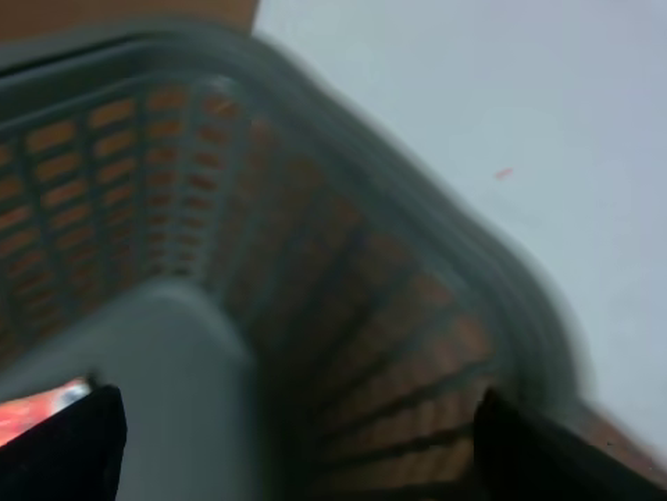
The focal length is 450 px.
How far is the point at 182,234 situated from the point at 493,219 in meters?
0.345

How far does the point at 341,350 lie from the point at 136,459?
0.593 ft

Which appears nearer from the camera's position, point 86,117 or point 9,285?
point 86,117

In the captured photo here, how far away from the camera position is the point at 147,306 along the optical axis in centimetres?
40.7

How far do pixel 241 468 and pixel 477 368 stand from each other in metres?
0.221

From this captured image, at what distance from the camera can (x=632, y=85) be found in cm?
39.1

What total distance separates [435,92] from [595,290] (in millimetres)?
270

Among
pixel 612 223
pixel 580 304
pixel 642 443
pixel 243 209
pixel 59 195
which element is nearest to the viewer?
pixel 59 195

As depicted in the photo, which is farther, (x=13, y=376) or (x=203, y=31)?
(x=13, y=376)

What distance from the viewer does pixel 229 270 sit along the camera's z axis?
0.387 meters

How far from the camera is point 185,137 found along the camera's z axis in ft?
0.975

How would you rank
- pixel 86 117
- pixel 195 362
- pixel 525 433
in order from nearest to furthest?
1. pixel 525 433
2. pixel 86 117
3. pixel 195 362

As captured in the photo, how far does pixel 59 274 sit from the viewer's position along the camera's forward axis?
0.307 meters

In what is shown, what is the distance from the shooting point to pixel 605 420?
0.574 m

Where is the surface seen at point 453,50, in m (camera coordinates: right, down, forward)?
(0.118, -0.199, 0.457)

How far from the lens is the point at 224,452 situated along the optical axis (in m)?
0.363

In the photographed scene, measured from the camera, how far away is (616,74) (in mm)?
394

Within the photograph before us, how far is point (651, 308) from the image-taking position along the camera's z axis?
473 mm

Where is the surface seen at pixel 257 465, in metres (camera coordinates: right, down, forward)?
(-0.063, 0.177, 0.367)

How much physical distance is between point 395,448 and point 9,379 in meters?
0.296

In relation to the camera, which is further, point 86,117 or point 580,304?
point 580,304

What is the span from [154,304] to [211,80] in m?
0.231

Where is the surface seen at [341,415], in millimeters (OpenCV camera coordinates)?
(6, 135, 372)
